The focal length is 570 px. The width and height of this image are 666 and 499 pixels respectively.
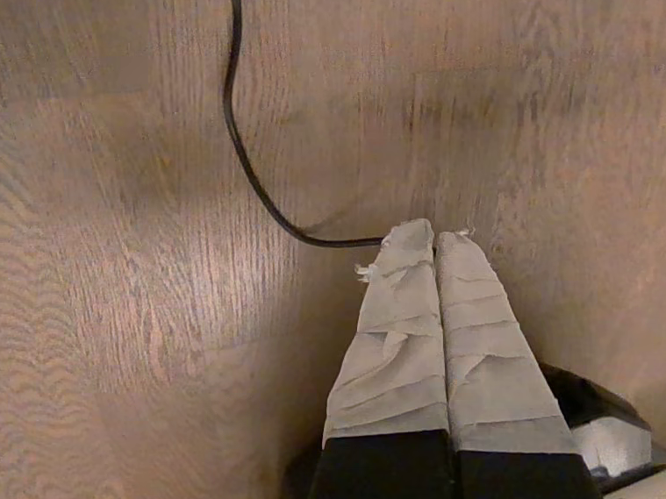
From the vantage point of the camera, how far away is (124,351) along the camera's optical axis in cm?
67.7

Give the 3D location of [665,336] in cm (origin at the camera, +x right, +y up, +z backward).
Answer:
(61.6, -16.1, -99.9)

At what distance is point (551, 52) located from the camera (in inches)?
26.28

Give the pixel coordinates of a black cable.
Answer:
(229, 101)

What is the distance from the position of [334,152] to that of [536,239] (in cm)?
34.0

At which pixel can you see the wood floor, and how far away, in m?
(75, 313), 0.636 m

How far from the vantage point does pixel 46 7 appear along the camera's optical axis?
1.647 feet

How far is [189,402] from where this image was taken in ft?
2.426

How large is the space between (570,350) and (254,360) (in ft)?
1.783

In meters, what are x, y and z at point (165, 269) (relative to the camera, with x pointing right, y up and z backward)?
(-0.184, -0.023, -0.644)

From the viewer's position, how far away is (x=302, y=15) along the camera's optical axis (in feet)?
1.859

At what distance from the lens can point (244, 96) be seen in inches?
22.99

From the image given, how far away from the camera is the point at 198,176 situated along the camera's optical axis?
606 mm

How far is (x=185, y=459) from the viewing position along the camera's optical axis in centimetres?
78.3

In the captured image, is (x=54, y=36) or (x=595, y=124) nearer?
(x=54, y=36)

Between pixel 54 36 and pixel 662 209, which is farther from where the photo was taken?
pixel 662 209

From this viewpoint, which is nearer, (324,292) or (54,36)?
(54,36)

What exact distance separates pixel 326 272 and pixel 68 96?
33.6 centimetres

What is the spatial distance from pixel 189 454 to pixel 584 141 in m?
0.682
